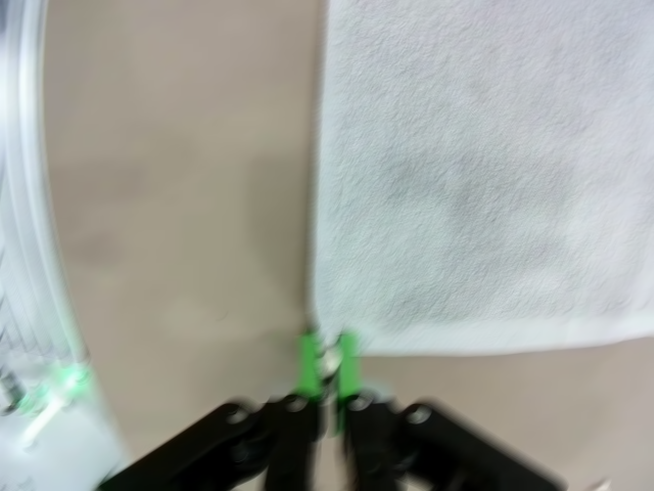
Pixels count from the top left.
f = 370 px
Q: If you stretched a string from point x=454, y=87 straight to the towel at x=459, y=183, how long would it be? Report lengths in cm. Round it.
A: 4 centimeters
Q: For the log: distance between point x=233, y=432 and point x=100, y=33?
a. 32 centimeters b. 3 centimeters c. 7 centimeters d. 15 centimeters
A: d
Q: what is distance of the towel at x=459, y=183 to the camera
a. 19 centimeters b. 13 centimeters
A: b
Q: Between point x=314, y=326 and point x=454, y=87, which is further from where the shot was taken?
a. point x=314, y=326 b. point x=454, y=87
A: a
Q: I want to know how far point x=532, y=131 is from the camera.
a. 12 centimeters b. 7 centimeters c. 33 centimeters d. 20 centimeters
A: a
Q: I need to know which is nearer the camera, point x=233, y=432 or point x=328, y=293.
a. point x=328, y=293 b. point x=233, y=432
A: b
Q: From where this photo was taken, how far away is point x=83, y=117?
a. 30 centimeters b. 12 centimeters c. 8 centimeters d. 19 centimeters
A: b
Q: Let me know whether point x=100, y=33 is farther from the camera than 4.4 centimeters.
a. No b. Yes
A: b
